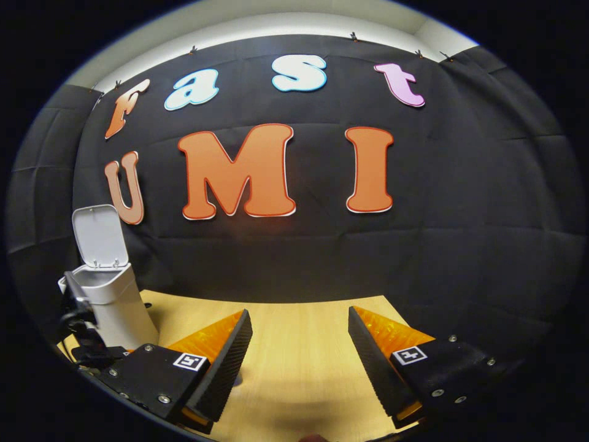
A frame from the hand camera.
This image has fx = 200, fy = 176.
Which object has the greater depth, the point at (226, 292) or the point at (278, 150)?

The point at (226, 292)

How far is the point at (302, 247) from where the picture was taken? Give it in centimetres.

About 62 centimeters

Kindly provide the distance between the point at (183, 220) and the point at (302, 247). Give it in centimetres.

About 42 centimeters

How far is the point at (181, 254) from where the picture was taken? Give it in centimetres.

About 62 centimeters

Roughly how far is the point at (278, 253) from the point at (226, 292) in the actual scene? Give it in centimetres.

About 28 centimeters

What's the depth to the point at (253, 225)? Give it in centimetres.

About 60 centimeters

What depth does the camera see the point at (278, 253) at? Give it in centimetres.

About 62 centimeters

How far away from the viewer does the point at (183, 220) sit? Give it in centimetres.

About 59 centimeters

